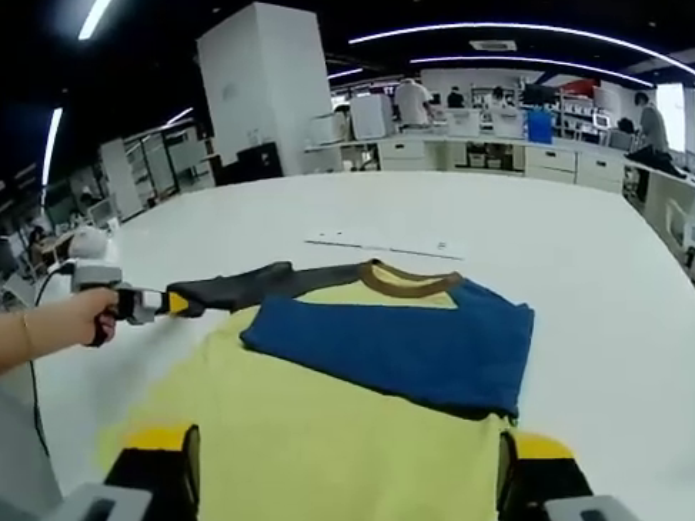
3D distance between pixel (364, 181) and pixel (348, 117): 1.90 m
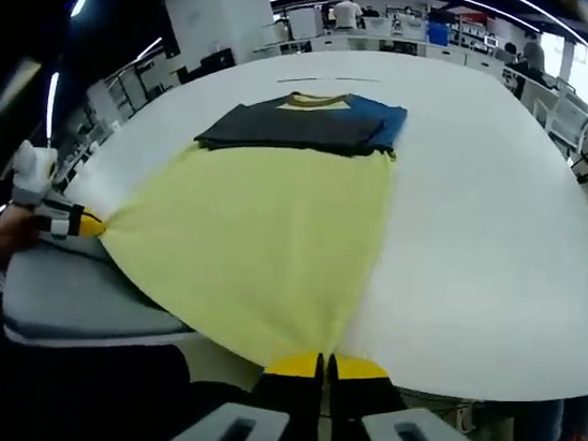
3D distance between pixel (253, 294) and pixel (468, 203): 0.21 m
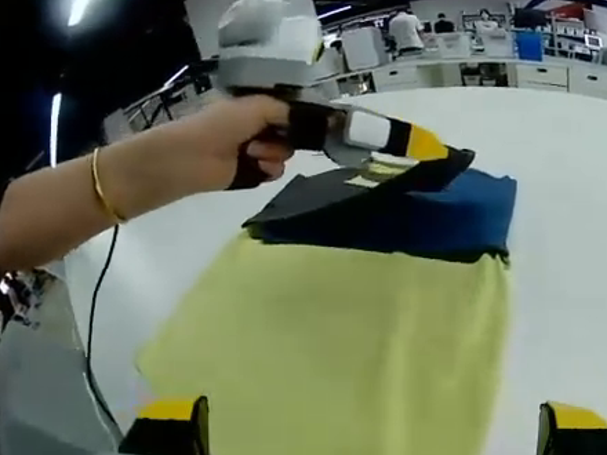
3D distance between pixel (193, 404) and pixel (250, 240): 0.31 m
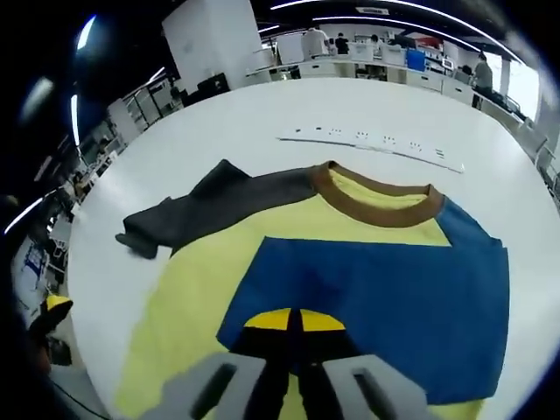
3D distance between pixel (219, 78) and pixel (185, 153): 2.27 m
